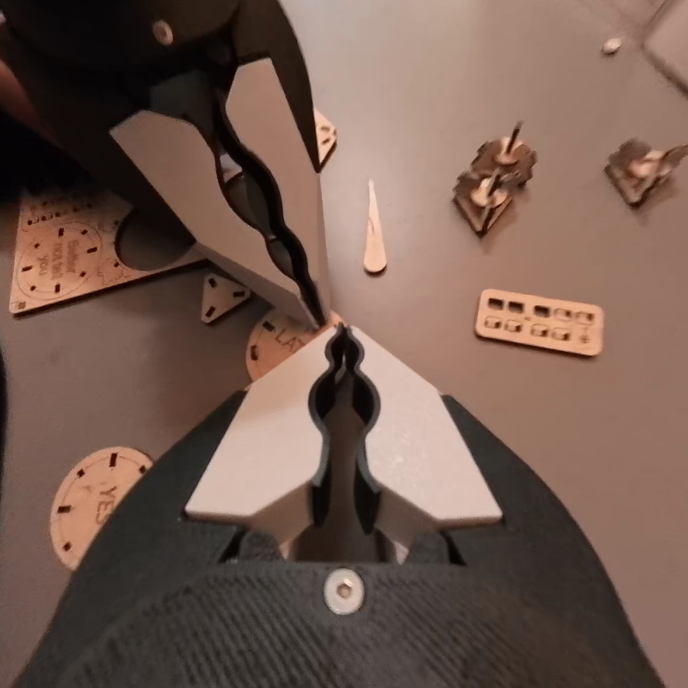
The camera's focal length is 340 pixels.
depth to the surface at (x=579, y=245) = 171 mm
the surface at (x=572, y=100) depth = 204 mm
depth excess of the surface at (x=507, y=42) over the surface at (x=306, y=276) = 79 mm
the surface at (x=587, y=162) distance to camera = 188 mm
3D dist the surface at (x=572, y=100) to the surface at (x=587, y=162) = 48 mm
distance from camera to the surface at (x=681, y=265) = 161 mm
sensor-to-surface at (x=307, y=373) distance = 102 mm
